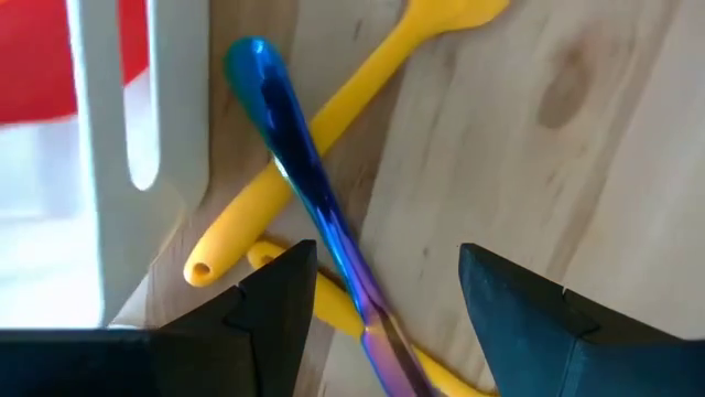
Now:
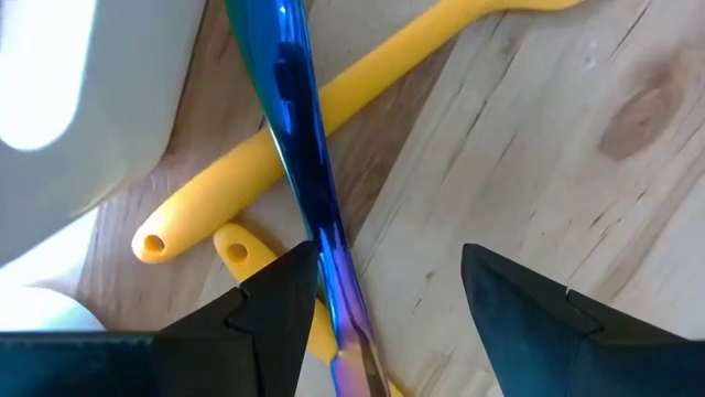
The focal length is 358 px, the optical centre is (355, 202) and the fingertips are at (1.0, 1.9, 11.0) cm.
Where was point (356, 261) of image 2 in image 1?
[365, 252]
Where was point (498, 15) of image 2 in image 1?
[435, 39]
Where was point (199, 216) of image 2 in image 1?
[233, 240]
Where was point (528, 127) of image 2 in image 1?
[478, 117]
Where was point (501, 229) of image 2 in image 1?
[476, 202]
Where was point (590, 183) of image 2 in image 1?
[539, 150]
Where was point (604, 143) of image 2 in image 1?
[541, 118]
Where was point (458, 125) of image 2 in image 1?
[423, 127]
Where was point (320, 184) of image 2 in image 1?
[324, 196]
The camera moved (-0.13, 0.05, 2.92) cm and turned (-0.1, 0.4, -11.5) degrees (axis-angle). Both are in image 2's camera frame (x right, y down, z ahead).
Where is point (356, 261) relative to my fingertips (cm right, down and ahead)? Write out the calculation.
Same point in image 1: (365, 252)
Lens distortion: small
Corrected for the turn = (365, 252) rotated by (0.1, -0.4, 11.5) degrees = (352, 252)
Disparity in y = 252 - 261 = -9 px, too small to triangulate
Depth ~ 13.1 cm
Right of the camera = (x - centre x) * depth / focal length = (356 - 355) * 13.1 / 358 = 0.0 cm
Down from the camera = (y - centre y) * depth / focal length = (261 - 202) * 13.1 / 358 = 2.2 cm
Offset = (right, down, depth) - fingertips = (0.0, 2.2, 13.1) - (1.0, 1.9, 11.0) = (-1.0, 0.3, 2.1) cm
Between the fingers? no
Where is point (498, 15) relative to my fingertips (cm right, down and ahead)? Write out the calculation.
Same point in image 1: (435, 39)
Lens distortion: small
Corrected for the turn = (435, 39) rotated by (0.1, -0.4, 11.5) degrees = (463, 58)
Disparity in y = 58 - 15 = 43 px
Pixels from centre = 58 - 202 = -144 px
Depth = (focal length * move down - pixels from centre * move ahead) / disparity = (358 * 0.05 - (-144) * 2.92) / 43 = (17.9 - (-420.48)) / 43 = 438.38 / 43 = 10.2 cm
Right of the camera = (x - centre x) * depth / focal length = (498 - 355) * 10.2 / 358 = 4.1 cm
Down from the camera = (y - centre y) * depth / focal length = (15 - 202) * 10.2 / 358 = -5.3 cm
Offset = (right, down, depth) - fingertips = (4.1, -5.3, 10.2) - (1.0, 1.9, 11.0) = (3.1, -7.2, -0.8) cm
Between the fingers? no
